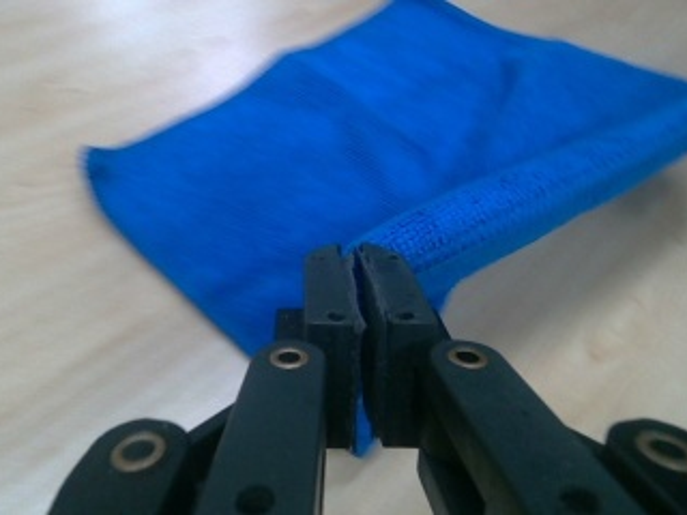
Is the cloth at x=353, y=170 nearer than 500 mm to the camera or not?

Yes.

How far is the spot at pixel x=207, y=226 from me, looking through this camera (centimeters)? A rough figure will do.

Approx. 21 cm.

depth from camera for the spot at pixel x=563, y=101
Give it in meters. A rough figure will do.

Approx. 0.31 m.

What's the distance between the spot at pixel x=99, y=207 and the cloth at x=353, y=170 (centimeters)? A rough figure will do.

Approx. 13 cm.

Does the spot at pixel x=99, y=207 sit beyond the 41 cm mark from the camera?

No.

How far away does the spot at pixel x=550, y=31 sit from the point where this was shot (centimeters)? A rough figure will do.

Approx. 37 cm.

